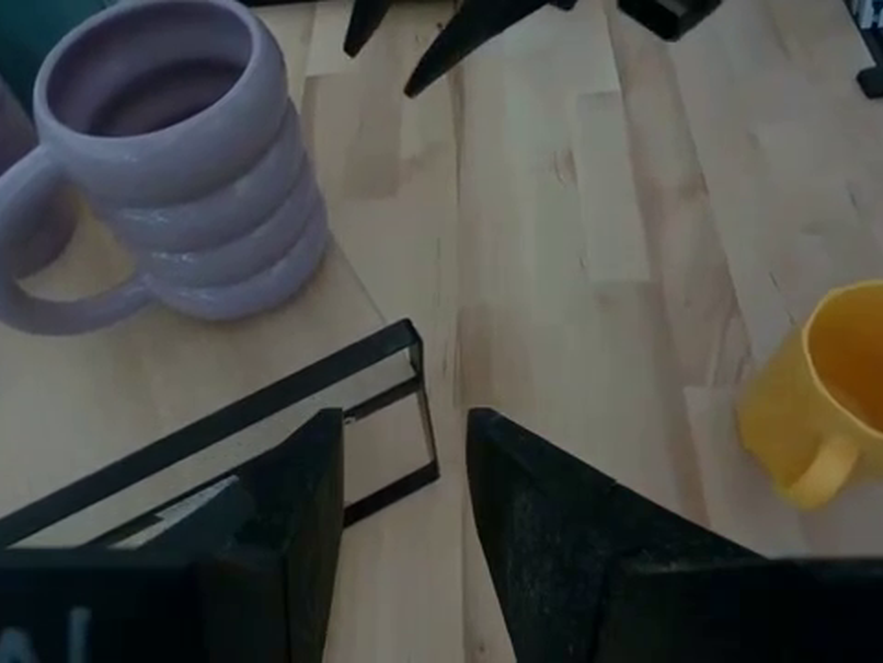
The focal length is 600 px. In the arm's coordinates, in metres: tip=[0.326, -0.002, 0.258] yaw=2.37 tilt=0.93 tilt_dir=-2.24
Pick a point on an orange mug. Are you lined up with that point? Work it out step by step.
Orange mug: at (841, 411)
Where the gripper would land if it went straight down: (447, 628)
Error right in the picture ≈ 0.179 m
Error up in the picture ≈ 0.070 m
Picture right, in the arm's axes = (cos(yaw), sin(yaw)) = (cos(2.37), sin(2.37)) = (-0.717, 0.697)
Picture up, in the arm's axes = (-sin(yaw), cos(yaw)) = (-0.697, -0.717)
Move = error right * picture right + error up * picture up = 0.179 * (-0.717, 0.697) + 0.070 * (-0.697, -0.717) = (-0.177, 0.075) m
Goal = tip + move = (0.326, -0.002) + (-0.177, 0.075) = (0.149, 0.073) m
Length of the move = sqrt((-0.177)^2 + 0.075^2) = 0.192 m
Lined up (within 0.02 m)? 0.192 >= 0.02, so no
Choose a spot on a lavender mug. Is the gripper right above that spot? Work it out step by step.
Lavender mug: at (232, 249)
Where the gripper would land if it went straight down: (447, 628)
Error right in the picture ≈ -0.064 m
Error up in the picture ≈ 0.101 m
Picture right, in the arm's axes = (cos(yaw), sin(yaw)) = (cos(2.37), sin(2.37)) = (-0.717, 0.697)
Picture up, in the arm's axes = (-sin(yaw), cos(yaw)) = (-0.697, -0.717)
Move = error right * picture right + error up * picture up = -0.064 * (-0.717, 0.697) + 0.101 * (-0.697, -0.717) = (-0.025, -0.117) m
Goal = tip + move = (0.326, -0.002) + (-0.025, -0.117) = (0.301, -0.119) m
Length of the move = sqrt((-0.025)^2 + (-0.117)^2) = 0.120 m
Lined up (within 0.02 m)? 0.120 >= 0.02, so no
